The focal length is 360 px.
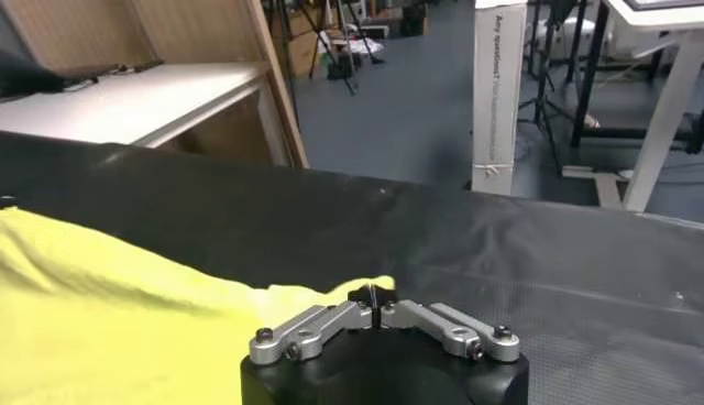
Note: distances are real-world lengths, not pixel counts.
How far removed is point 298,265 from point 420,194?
17.0 centimetres

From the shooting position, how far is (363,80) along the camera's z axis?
348.5cm

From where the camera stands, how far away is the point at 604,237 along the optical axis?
338 mm

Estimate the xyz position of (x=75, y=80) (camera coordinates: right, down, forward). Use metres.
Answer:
(-1.029, -0.475, 1.324)

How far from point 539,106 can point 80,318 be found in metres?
2.172

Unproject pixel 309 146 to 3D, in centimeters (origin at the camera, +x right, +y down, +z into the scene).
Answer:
(-30.8, -43.6, 252.5)

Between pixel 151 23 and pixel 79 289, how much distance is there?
1.526m

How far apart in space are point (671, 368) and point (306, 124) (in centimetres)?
279.9

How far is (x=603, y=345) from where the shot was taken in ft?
0.843

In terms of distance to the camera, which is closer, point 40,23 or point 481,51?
point 481,51

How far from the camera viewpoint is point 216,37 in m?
1.440

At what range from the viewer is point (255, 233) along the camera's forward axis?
0.427 meters

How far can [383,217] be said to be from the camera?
41.3 centimetres

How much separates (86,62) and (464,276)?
7.245 ft

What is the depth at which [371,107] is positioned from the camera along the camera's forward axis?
2.936 meters

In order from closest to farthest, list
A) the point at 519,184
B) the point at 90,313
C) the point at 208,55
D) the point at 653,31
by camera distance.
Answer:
the point at 90,313
the point at 653,31
the point at 208,55
the point at 519,184

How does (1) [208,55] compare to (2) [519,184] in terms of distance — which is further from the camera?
(2) [519,184]

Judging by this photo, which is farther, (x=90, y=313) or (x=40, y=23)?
(x=40, y=23)

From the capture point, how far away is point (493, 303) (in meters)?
0.300

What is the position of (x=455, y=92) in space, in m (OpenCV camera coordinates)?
(0.815, -0.929, 2.883)

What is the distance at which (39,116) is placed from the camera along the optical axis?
3.425ft

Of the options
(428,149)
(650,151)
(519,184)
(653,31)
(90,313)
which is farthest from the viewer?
(428,149)

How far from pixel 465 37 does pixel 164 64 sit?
146.63 inches
